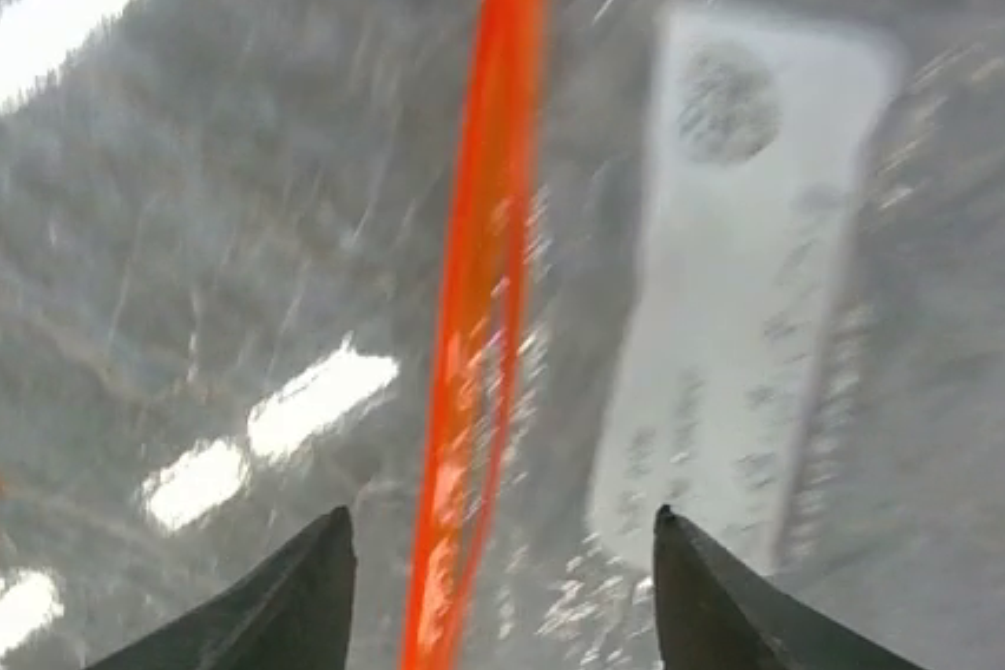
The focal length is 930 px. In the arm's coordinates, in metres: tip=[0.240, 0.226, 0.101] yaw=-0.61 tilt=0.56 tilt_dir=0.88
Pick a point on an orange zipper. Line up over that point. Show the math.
Orange zipper: pixel (484, 239)
Going straight down, the gripper lands at: (487, 383)
Gap right in the picture ≈ -0.001 m
Gap up in the picture ≈ 0.036 m
Picture right, in the arm's axes = (cos(yaw), sin(yaw)) = (cos(-0.61), sin(-0.61)) = (0.820, -0.573)
Picture up, in the arm's axes = (-sin(yaw), cos(yaw)) = (0.573, 0.820)
Move = gap right × picture right + gap up × picture up = -0.001 × (0.820, -0.573) + 0.036 × (0.573, 0.820) = (0.020, 0.030) m
Goal = tip + move = (0.240, 0.226) + (0.020, 0.030) = (0.260, 0.256) m
Distance to move = √(0.020² + 0.030²) = 0.036 m
Lined up before the move (within 0.02 m)? 0.036 ≥ 0.02, so no
